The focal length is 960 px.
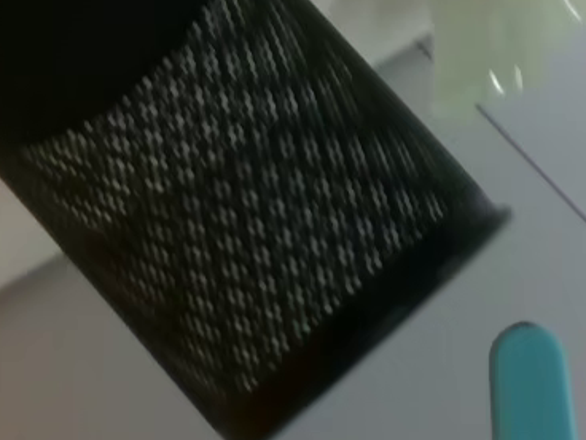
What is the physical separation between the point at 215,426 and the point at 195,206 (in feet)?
0.149

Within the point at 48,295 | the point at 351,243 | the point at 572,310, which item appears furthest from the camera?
the point at 572,310

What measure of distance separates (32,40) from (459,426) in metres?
0.269

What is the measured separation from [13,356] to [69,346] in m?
0.021

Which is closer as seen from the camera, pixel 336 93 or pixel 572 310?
pixel 336 93

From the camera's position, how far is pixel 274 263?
0.626ft

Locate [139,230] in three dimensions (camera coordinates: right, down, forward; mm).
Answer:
(-32, 2, 200)

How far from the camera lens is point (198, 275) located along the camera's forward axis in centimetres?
19.5

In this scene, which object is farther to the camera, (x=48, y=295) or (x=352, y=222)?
(x=48, y=295)

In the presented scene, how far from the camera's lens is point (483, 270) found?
45.0 centimetres

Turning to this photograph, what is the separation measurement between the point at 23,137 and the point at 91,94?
0.019 metres

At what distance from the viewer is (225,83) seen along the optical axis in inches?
7.91

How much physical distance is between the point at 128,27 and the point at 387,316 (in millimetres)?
80

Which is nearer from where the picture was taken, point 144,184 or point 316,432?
point 144,184

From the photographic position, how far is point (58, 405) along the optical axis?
360mm

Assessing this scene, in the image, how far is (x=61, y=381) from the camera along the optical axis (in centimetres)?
36.5

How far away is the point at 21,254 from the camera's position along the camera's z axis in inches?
13.22

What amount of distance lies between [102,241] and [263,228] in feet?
0.118

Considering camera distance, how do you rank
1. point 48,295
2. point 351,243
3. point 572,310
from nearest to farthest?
point 351,243
point 48,295
point 572,310

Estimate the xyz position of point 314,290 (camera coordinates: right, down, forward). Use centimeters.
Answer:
(0.4, 1.4, 18.8)

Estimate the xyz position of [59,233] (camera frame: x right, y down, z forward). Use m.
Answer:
(-0.051, 0.003, 0.213)

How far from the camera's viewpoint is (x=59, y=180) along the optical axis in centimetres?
20.7

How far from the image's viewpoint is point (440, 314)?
1.405 feet
